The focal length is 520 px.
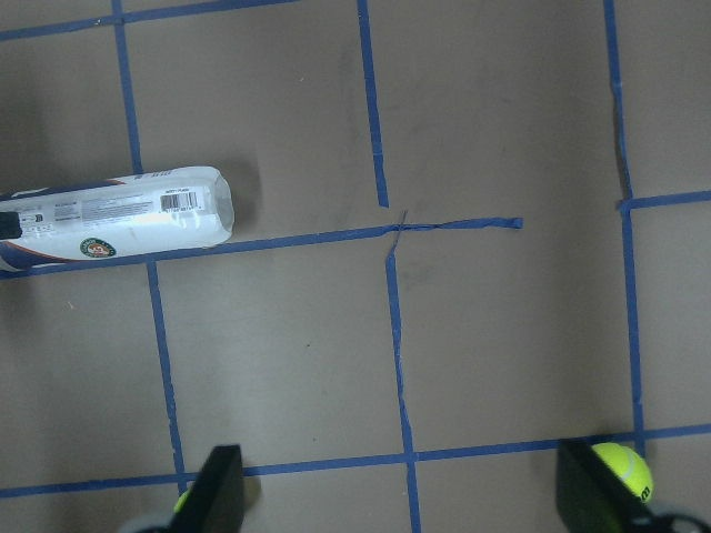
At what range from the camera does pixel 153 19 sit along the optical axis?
51.3cm

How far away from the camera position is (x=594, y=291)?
0.53 metres

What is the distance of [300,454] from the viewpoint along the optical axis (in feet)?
1.80

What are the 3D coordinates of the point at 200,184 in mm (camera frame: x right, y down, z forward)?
(-139, -74, 458)

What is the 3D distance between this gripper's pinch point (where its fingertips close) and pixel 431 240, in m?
0.38

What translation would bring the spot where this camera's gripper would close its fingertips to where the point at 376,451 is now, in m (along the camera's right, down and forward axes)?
(0.008, 0.136, 0.385)

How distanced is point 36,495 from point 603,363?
0.62 m

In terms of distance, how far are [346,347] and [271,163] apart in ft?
0.67

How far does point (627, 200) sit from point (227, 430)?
475 millimetres

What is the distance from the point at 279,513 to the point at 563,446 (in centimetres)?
48.6

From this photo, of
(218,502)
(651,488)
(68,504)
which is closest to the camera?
(218,502)

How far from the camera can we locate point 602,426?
53.7 centimetres

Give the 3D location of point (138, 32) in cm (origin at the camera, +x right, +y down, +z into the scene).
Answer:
(-21.9, -23.6, 51.5)

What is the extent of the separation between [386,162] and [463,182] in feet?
0.27

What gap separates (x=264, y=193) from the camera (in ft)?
1.73

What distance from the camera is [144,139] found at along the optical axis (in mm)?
524

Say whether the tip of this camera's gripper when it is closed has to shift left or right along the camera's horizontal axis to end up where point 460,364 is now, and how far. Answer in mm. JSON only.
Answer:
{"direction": "right", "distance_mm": 95}

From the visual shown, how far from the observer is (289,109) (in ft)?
1.70

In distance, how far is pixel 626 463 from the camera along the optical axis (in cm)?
49.8

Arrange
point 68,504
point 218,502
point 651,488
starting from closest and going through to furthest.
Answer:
1. point 218,502
2. point 651,488
3. point 68,504

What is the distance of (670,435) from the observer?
536mm

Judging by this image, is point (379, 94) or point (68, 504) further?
point (68, 504)

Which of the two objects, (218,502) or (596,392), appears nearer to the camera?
(218,502)

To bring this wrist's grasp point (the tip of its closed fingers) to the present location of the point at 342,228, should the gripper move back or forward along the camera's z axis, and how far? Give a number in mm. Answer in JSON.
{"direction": "forward", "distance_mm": 366}

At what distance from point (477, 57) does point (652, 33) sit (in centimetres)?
17.3

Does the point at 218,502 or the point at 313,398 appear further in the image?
the point at 313,398

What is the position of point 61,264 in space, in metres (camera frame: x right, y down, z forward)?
(-0.308, -0.004, 0.538)
